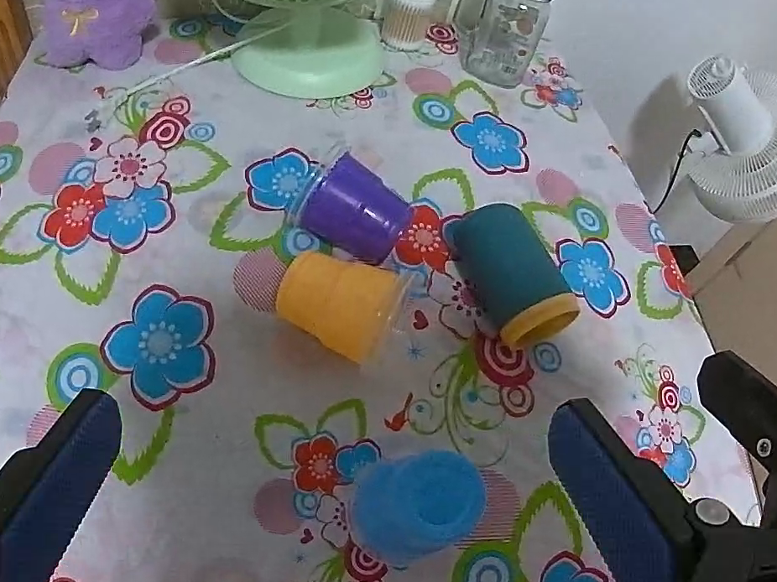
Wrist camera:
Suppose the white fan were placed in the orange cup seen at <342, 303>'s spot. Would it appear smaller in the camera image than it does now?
no
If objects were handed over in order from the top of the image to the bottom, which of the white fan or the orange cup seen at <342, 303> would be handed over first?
the white fan
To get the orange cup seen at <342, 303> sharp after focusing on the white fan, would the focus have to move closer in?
yes
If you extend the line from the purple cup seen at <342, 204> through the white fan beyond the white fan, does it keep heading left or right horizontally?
right
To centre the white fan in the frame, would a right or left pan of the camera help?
right
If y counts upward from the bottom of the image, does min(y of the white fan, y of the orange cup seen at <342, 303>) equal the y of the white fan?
no
